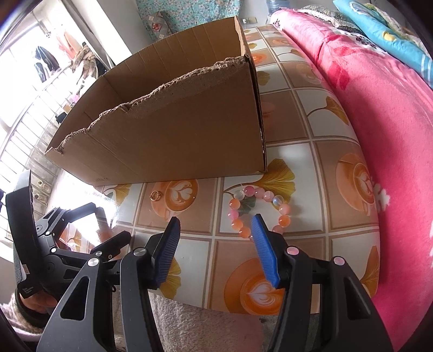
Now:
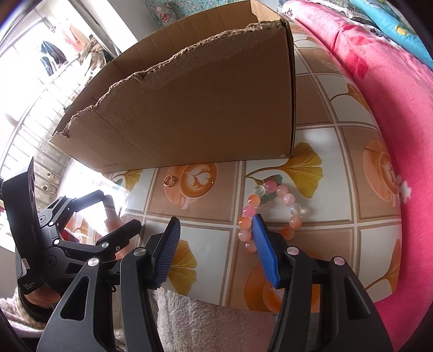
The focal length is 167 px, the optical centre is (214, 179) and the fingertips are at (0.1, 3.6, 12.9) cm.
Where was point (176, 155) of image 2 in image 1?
[161, 172]
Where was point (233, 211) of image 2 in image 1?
[212, 223]
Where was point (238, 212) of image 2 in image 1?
[216, 224]
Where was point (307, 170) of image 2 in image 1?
[281, 185]
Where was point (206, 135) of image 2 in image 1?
[184, 157]
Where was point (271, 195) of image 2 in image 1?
[246, 208]
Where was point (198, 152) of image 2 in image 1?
[181, 170]
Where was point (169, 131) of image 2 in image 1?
[153, 154]
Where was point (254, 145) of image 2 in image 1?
[229, 165]
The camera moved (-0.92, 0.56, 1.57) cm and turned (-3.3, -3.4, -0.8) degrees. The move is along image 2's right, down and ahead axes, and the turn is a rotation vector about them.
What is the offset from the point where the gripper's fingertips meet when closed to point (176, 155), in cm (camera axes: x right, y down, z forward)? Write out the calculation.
In image 1: (161, 172)
Lens distortion: small
Without the rotation = (161, 172) rotated by (3.3, 3.4, 0.8) degrees = (172, 162)
Parallax in y = 162 - 155 = 7 px, too small to triangulate
Depth by eye ~ 15.6 cm
Right of the camera ~ -3.7 cm
Down from the camera ~ -2.2 cm
Offset = (right, down, depth) - fingertips = (-3.7, -2.2, 15.6) - (0.1, 3.6, 12.9) = (-3.8, -5.8, 2.7) cm
Between the fingers? no
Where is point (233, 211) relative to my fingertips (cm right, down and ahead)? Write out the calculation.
In image 1: (212, 223)
Lens distortion: small
Without the rotation = (212, 223) rotated by (3.3, 3.4, 0.8) degrees = (221, 213)
Parallax in x = 221 - 233 = -12 px
Pixels from centre = 221 - 214 = 7 px
Depth = (focal length * move right - pixels from centre * move ahead) / parallax = (167 * (-0.92) - 7 * 1.57) / (-12) = (-153.64 - 10.99) / (-12) = -164.63 / (-12) = 13.7 cm
Right of the camera = (x - centre x) * depth / focal length = (233 - 214) * 13.7 / 167 = 1.6 cm
Down from the camera = (y - centre y) * depth / focal length = (211 - 179) * 13.7 / 167 = 2.6 cm
Offset = (right, down, depth) - fingertips = (1.6, 2.6, 13.7) - (0.1, 3.6, 12.9) = (1.5, -1.0, 0.8) cm
Between the fingers? maybe
